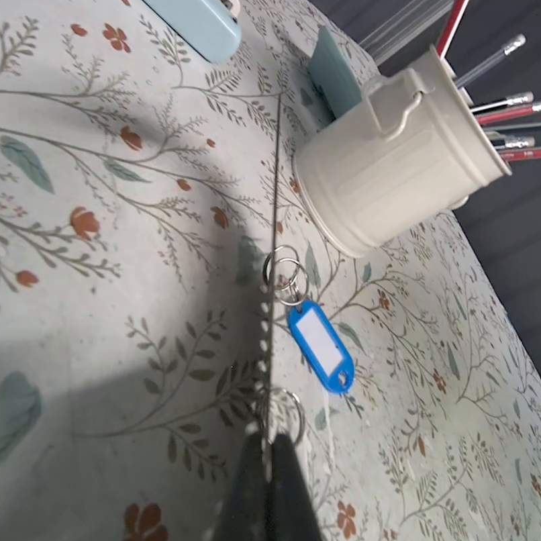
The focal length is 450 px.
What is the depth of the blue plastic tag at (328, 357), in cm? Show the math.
Physical size: about 5.1 cm
Edges: (297, 306), (348, 390)
Size in the image = sqrt((348 - 297)^2 + (390 - 306)^2) = 98 px
Distance from the camera = focal length * physical size / size in the image = 450 * 5.1 / 98 = 23.4 cm
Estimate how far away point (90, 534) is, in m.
0.12
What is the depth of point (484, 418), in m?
0.38
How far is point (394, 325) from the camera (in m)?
0.33
